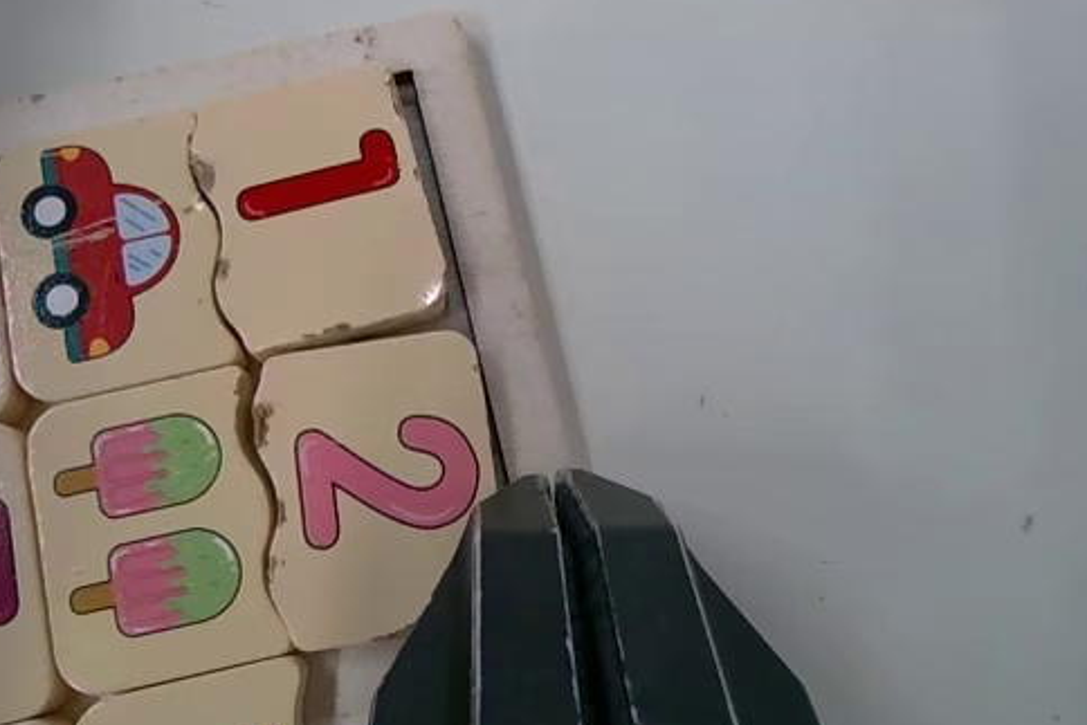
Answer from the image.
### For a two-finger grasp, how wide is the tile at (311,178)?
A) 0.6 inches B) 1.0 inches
B

